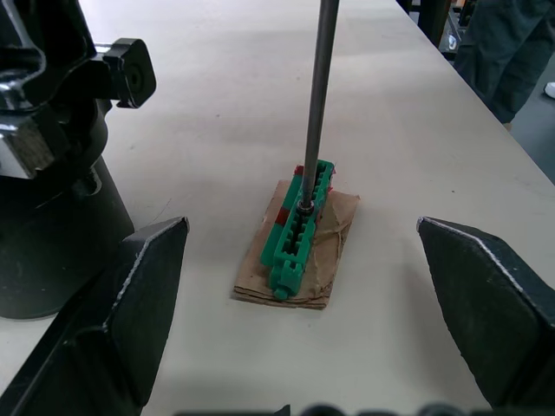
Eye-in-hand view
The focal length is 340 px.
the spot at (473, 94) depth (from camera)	175 mm
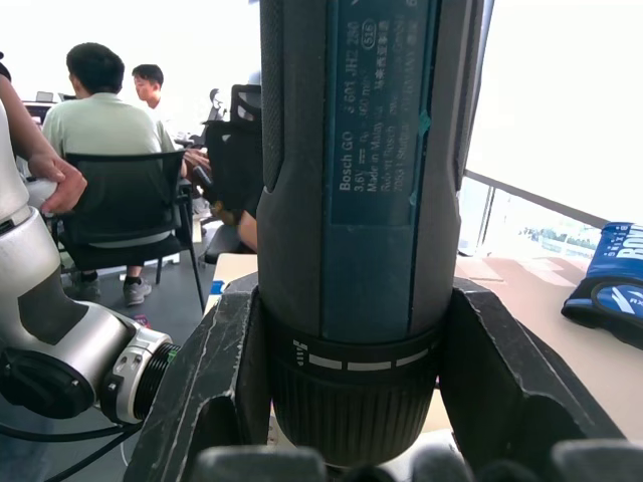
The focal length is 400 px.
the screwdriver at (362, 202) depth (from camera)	62 mm
